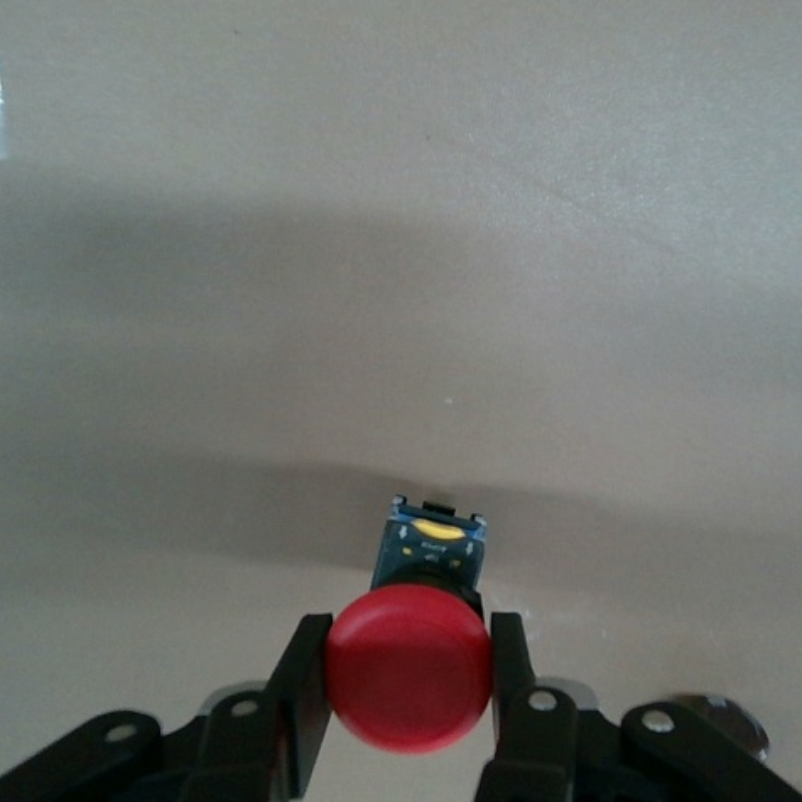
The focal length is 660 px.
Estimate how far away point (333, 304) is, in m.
0.21
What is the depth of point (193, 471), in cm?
22.7
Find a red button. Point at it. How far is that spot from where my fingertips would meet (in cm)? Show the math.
Where the fingertips would meet: pixel (411, 651), depth ≈ 16.4 cm
Red button: pixel (407, 649), depth ≈ 13.9 cm
Ahead = object depth - fingertip depth = 13.9 - 16.4 = -2.5 cm
Right of the fingertips ≈ 0.1 cm
Down from the fingertips ≈ -1.0 cm
Total distance = sqrt(ahead^2 + right^2 + down^2) = sqrt((-2.5)^2 + 0.1^2 + (-1.0)^2) = 2.7 cm
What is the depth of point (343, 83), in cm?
19.4
